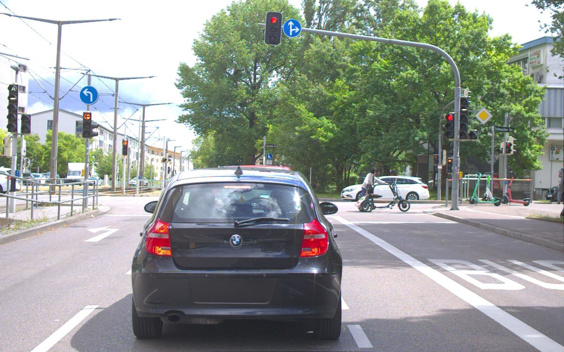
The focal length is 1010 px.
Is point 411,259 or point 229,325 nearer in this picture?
point 229,325

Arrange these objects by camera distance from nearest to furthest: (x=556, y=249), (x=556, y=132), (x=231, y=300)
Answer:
(x=231, y=300) → (x=556, y=249) → (x=556, y=132)

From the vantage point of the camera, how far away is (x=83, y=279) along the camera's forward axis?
498 inches

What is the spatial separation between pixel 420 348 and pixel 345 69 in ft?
217

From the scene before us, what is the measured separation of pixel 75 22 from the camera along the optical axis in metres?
55.8

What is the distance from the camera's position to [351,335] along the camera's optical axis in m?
8.65

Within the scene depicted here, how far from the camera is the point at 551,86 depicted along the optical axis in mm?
64896

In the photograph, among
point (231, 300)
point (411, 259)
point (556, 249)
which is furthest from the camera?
point (556, 249)

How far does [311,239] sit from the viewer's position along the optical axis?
7.76m

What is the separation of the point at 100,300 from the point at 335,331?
3.58 meters

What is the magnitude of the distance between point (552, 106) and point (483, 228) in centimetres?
4338

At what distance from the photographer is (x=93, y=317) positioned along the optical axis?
9.55m

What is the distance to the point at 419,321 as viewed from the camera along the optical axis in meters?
9.55

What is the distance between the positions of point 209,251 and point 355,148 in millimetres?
65762

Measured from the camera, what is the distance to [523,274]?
13981mm

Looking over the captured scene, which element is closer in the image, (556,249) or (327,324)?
(327,324)

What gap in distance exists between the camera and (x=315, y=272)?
770 cm

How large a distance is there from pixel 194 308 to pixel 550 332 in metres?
3.41

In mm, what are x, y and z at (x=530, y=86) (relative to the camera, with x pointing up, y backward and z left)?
(5297, -62574, -15561)

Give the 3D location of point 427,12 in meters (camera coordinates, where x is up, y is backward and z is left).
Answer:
(11.64, -73.60, -10.80)

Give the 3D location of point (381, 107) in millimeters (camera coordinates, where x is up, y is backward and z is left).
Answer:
(3900, -60370, -6058)

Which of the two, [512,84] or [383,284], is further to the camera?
[512,84]

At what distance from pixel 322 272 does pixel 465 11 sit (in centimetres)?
5715
